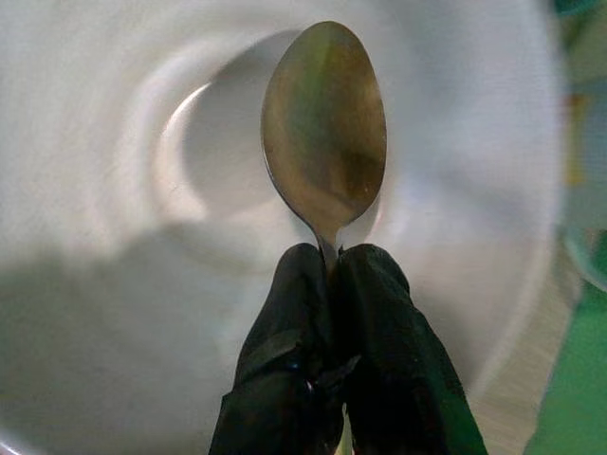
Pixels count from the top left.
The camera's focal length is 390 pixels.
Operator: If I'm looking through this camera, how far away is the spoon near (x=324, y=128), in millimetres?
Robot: 113 millimetres.
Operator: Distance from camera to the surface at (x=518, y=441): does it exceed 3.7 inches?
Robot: Yep.
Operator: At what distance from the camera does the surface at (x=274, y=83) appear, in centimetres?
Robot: 11.5 centimetres.
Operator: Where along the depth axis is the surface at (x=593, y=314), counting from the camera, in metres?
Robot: 0.202 metres.
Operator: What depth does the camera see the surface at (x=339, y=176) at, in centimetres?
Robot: 11.5 centimetres.
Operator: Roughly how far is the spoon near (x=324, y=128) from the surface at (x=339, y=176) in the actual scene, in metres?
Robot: 0.015 metres.
